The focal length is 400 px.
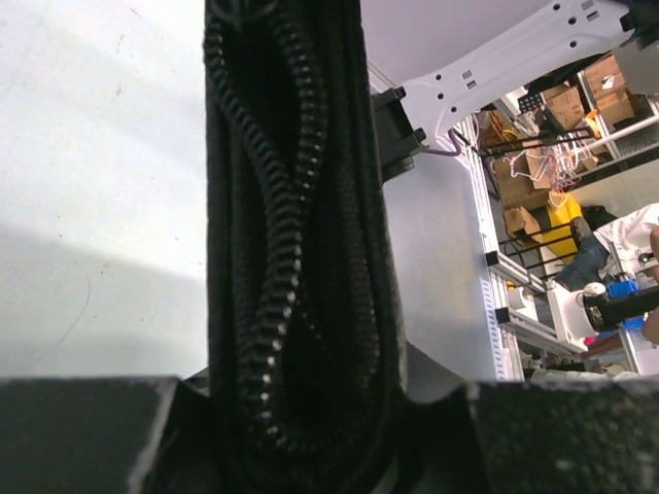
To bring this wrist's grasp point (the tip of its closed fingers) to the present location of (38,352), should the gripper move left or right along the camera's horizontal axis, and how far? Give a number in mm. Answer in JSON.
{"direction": "left", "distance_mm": 188}

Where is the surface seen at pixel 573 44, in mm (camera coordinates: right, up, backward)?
(213, 183, -354)

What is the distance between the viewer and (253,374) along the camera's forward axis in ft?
0.216

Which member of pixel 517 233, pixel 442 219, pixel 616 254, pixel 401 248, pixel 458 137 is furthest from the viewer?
pixel 517 233

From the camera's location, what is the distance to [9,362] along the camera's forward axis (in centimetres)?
24.5

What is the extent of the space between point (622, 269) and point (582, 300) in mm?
1540

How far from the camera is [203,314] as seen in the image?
1.140 feet

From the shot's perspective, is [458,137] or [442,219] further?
[458,137]

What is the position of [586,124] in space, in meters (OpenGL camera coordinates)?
(2.340, 1.166, -3.679)

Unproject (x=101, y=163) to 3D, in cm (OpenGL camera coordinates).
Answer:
(-18.9, 7.1, -32.6)

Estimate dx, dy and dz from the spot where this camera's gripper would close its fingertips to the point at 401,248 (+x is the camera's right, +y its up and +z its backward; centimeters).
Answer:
(10.5, 2.0, -46.0)

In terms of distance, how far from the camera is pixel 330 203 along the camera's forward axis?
0.077m

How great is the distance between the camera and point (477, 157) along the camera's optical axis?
1.014 metres

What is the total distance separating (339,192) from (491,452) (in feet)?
0.178

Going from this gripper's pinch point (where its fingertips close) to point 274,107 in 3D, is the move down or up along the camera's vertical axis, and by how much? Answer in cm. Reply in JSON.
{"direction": "up", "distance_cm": 4.6}

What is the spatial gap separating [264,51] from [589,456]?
3.19 inches

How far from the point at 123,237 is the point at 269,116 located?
28.6 centimetres

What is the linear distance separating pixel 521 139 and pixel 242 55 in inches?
152.67

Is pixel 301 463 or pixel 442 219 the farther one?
pixel 442 219

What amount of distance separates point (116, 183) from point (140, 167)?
29 millimetres

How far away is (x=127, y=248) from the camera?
0.319 metres

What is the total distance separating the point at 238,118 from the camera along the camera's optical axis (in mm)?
76

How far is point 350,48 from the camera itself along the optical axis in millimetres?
82

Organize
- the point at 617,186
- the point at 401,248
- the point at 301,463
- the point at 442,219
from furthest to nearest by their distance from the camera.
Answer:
1. the point at 617,186
2. the point at 442,219
3. the point at 401,248
4. the point at 301,463

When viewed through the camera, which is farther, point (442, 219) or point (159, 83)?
point (442, 219)

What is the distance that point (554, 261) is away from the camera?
303.2cm

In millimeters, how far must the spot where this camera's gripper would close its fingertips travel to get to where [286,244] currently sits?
81
